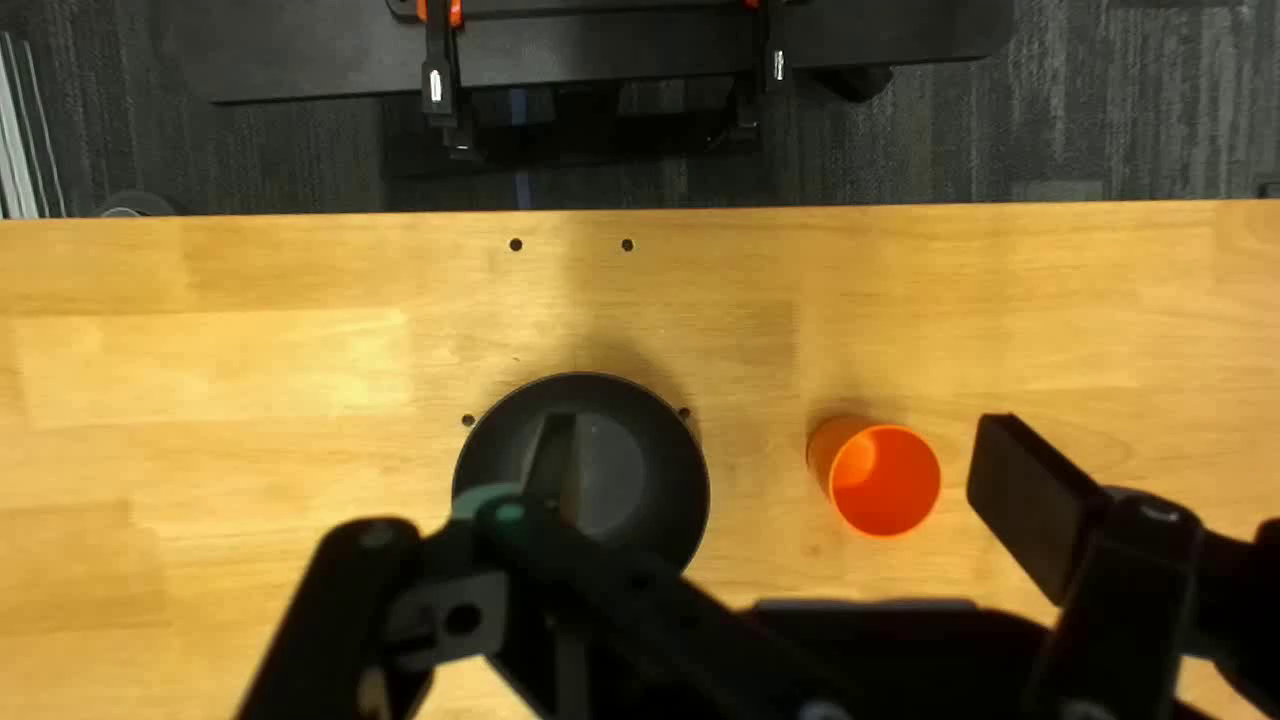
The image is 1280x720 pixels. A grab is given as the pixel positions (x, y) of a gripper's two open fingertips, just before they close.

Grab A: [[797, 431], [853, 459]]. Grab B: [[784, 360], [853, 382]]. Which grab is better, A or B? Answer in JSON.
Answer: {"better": "A", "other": "misses"}

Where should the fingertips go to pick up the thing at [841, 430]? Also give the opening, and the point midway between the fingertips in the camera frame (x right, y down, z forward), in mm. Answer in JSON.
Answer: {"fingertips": [[798, 498], [863, 402]], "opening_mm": 84, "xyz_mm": [136, 64, 532]}

